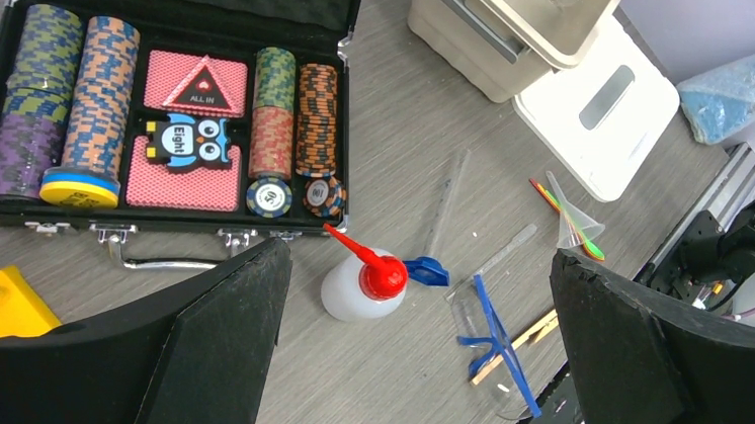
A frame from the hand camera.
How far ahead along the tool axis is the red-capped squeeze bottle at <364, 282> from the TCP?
About 84 mm along the axis.

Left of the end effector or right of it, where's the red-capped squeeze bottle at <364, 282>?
From what I can see, left.

